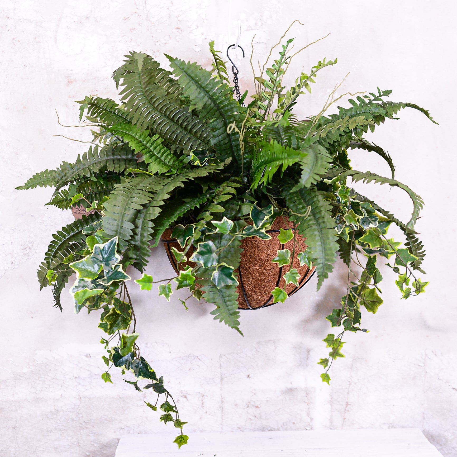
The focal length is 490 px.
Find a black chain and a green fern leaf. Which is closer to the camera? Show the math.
Black chain: at (236, 76), depth ≈ 102.2 cm
Green fern leaf: at (87, 167), depth ≈ 83.4 cm
Comparison: 83.4 < 102.2
Closer to the camera: green fern leaf
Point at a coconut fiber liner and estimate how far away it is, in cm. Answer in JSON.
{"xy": [257, 265], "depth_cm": 83.6}
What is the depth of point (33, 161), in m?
1.12
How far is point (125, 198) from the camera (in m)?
0.73
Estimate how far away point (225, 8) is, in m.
1.10
